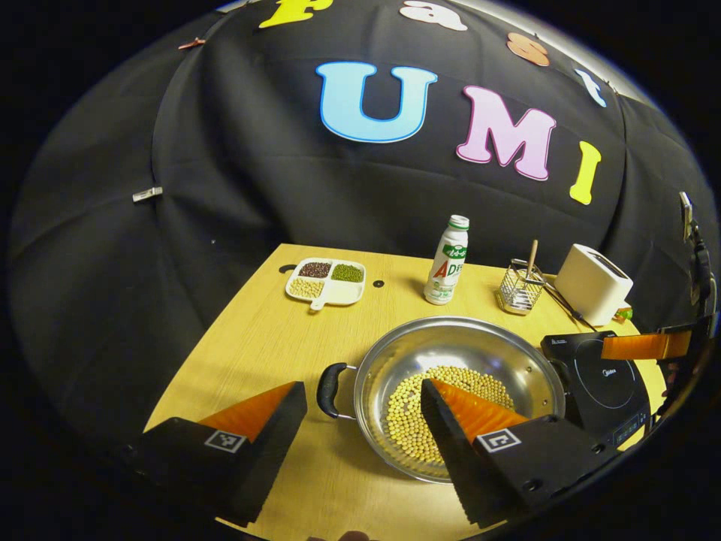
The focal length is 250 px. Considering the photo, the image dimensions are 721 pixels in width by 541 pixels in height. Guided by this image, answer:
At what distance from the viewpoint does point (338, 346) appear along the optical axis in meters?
0.363

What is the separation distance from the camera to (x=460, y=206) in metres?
0.669

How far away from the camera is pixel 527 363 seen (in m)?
0.263

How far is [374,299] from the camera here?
48.8cm

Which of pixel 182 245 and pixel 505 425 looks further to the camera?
pixel 182 245

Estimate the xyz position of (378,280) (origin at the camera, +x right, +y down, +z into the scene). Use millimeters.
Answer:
(41, 27, 554)

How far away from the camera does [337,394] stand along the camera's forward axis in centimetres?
27.7

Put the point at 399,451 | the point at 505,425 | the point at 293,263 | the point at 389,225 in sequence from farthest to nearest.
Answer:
1. the point at 389,225
2. the point at 293,263
3. the point at 399,451
4. the point at 505,425

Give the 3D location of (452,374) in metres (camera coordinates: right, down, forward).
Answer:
(0.139, 0.177, 0.312)

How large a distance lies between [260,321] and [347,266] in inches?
9.99

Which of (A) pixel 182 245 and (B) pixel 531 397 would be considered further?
(A) pixel 182 245

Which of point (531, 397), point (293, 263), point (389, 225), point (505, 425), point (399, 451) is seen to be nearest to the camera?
point (505, 425)

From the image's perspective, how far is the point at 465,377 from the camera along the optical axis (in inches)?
11.99

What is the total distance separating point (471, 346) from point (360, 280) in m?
0.279

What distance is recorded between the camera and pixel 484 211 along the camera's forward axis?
2.201 ft

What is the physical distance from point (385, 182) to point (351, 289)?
1.216ft

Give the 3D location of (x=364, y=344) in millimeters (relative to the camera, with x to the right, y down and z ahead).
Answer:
(7, 136, 372)

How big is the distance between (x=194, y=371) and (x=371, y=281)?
417 mm

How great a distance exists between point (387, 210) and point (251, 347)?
543 millimetres

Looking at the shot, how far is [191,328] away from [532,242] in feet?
4.106

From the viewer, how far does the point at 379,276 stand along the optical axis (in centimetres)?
57.1

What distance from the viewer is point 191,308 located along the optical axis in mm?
660

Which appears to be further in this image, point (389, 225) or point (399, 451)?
point (389, 225)
